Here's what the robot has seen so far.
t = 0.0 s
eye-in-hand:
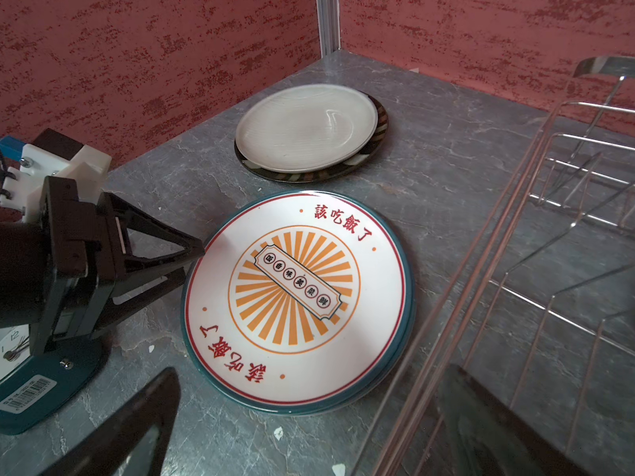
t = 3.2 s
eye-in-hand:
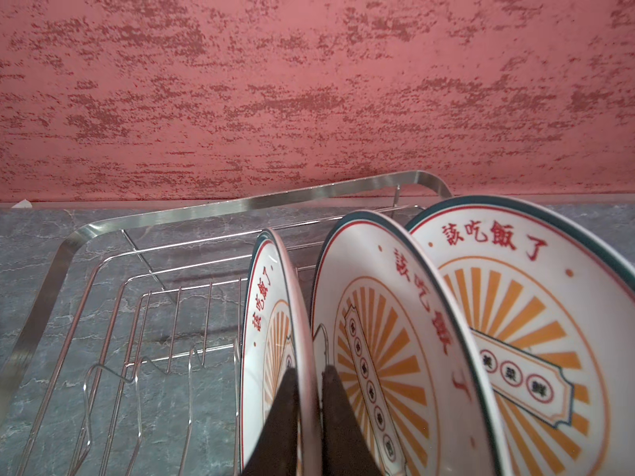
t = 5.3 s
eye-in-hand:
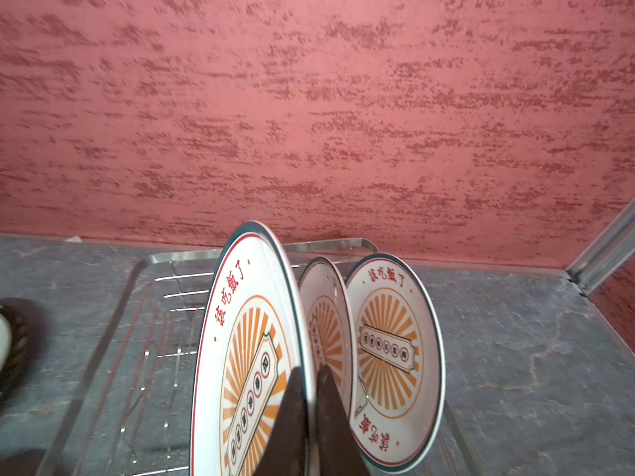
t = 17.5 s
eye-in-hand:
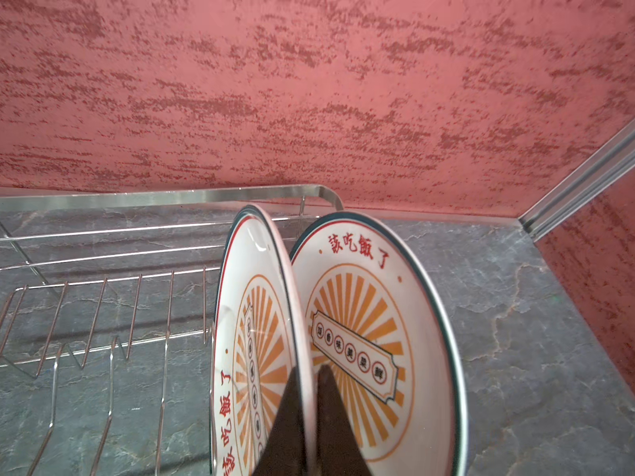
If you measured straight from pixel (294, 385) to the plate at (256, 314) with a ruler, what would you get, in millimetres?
83 mm
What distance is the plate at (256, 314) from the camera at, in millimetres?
157 mm
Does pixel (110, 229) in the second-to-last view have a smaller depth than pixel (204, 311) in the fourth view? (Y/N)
N
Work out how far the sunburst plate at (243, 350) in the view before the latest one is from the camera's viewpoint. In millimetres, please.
166 mm
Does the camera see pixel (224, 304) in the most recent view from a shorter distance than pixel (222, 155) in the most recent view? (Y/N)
Y
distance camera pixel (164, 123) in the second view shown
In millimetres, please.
294 mm
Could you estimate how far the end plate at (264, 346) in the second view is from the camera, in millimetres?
201 mm
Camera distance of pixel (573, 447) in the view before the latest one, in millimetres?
313 mm
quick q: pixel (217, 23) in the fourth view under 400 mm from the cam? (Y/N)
Y
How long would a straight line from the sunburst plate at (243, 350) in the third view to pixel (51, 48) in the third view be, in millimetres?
422 mm
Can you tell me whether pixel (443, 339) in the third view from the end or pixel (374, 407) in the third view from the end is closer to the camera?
pixel (443, 339) in the third view from the end
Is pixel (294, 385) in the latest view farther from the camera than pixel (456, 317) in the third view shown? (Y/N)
N
